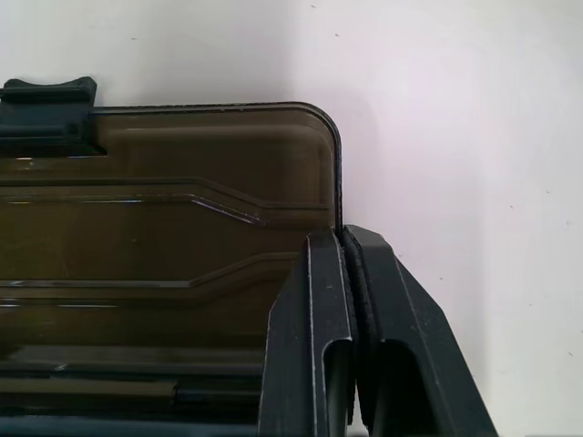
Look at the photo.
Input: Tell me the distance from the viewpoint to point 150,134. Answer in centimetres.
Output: Close to 11.0cm.
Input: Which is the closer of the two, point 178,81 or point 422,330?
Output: Point 422,330 is in front.
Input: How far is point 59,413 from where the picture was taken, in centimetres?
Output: The camera is 8.8cm from point 59,413.
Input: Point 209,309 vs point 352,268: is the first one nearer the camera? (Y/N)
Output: N.
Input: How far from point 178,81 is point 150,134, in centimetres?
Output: Close to 2.9cm.
